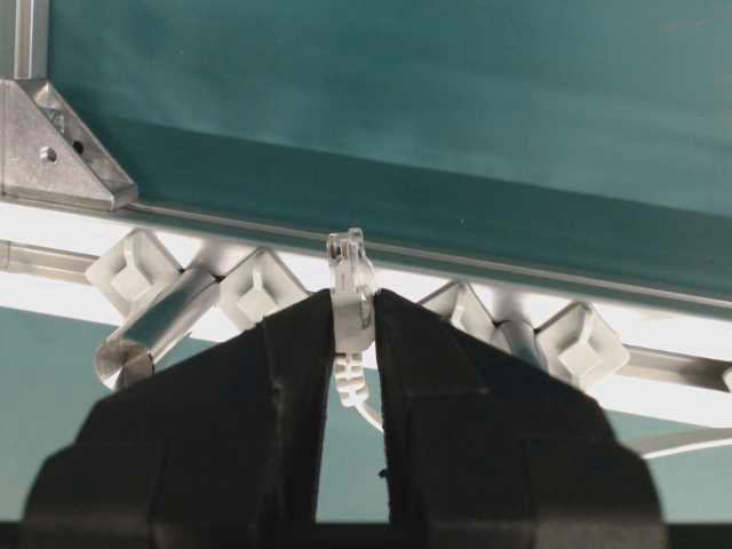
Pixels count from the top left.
depth to the spot at <359, 174>:
8 inches
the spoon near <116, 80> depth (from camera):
Not in view
depth of the spot at <102, 261>:
8 inches
frame rail position in the image:
<230, 221>
